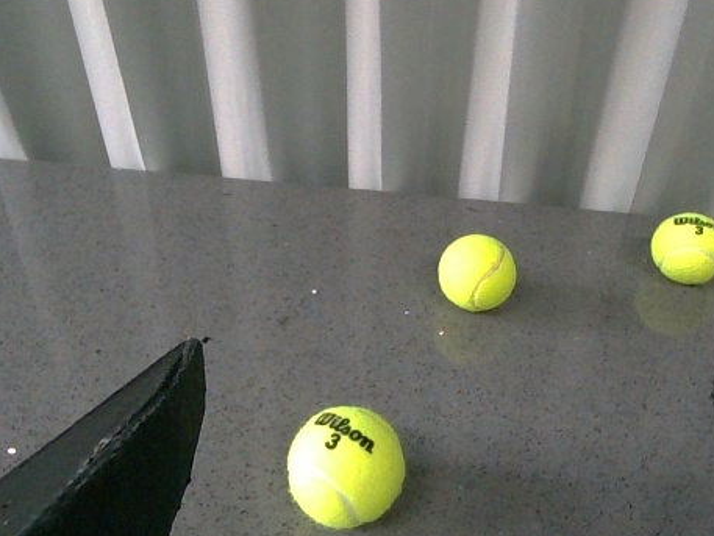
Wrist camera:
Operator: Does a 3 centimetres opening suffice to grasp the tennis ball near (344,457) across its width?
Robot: No
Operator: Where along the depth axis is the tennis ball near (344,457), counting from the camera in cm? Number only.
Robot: 34.2
